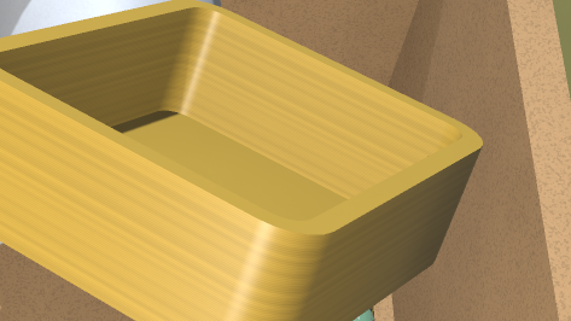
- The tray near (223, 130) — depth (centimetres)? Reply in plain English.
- Approximately 48.2 cm.
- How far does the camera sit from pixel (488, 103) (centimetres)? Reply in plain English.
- Roughly 48.2 cm from the viewpoint.
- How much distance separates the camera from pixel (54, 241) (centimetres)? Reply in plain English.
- It's about 37.1 cm away.
